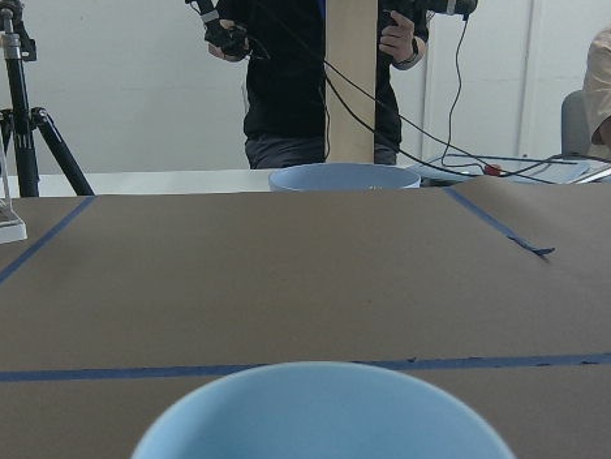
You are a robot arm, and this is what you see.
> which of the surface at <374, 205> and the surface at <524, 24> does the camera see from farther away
Depth comparison of the surface at <374, 205> and the surface at <524, 24>: the farther is the surface at <524, 24>.
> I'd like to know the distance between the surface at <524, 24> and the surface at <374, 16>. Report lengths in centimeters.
The segment joining the surface at <524, 24> and the surface at <374, 16> has a length of 157.4 centimetres.
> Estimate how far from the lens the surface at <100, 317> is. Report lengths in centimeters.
Measured from the camera, the surface at <100, 317> is 36.4 centimetres away.
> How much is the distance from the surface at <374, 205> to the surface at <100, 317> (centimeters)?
The surface at <374, 205> and the surface at <100, 317> sit about 33.5 centimetres from each other.
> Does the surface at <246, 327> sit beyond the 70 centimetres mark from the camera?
No
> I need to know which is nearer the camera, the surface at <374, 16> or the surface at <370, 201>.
Comparing the surface at <374, 16> and the surface at <370, 201>, the smaller distance from the camera belongs to the surface at <370, 201>.
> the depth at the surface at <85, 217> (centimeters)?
The estimated depth of the surface at <85, 217> from the camera is 58.7 centimetres.
